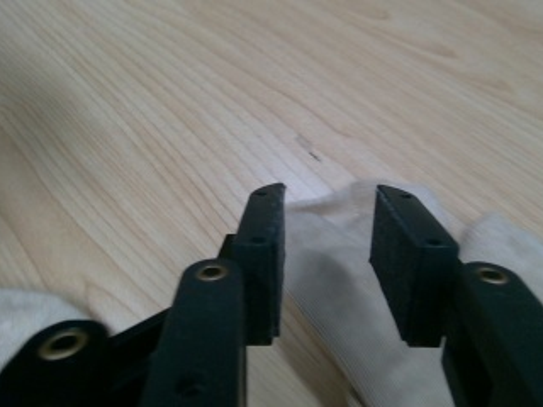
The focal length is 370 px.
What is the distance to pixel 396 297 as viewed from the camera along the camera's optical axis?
83 millimetres

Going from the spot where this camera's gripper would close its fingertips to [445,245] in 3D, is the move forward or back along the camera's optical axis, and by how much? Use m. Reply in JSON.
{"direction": "back", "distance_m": 0.041}

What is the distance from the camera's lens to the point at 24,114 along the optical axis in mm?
189

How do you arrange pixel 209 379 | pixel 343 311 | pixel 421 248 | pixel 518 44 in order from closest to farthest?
pixel 209 379
pixel 421 248
pixel 343 311
pixel 518 44

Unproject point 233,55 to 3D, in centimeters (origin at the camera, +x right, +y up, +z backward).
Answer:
(-2.1, 8.4, -21.1)

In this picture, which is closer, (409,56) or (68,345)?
(68,345)

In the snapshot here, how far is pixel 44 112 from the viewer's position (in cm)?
19.0

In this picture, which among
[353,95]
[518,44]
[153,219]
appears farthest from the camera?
[518,44]

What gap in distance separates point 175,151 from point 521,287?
0.491ft

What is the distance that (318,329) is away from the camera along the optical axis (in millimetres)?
134

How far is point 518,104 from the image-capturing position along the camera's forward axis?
7.47 inches

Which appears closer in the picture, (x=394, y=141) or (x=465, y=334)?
(x=465, y=334)

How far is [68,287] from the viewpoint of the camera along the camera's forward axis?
0.475ft

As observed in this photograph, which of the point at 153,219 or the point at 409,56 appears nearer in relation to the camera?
the point at 153,219

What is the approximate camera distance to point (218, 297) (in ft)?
0.21

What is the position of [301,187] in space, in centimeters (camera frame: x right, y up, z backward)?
(1.4, 0.7, -16.5)

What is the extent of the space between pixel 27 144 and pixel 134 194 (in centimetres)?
6.1

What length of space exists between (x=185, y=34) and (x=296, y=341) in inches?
7.19

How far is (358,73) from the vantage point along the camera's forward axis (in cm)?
20.2

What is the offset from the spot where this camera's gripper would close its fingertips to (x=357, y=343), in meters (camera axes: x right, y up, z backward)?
(0.013, -0.044, -0.020)

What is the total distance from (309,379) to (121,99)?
160mm

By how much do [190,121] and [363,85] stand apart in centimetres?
9.4

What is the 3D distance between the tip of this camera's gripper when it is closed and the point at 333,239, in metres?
0.04

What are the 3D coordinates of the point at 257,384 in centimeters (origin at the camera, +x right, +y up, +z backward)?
(-0.5, -6.1, -12.6)

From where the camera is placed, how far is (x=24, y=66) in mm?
207

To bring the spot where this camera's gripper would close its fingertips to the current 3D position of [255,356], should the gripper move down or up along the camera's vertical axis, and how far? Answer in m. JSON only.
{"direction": "down", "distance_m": 0.047}

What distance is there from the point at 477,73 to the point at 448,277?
0.18 meters
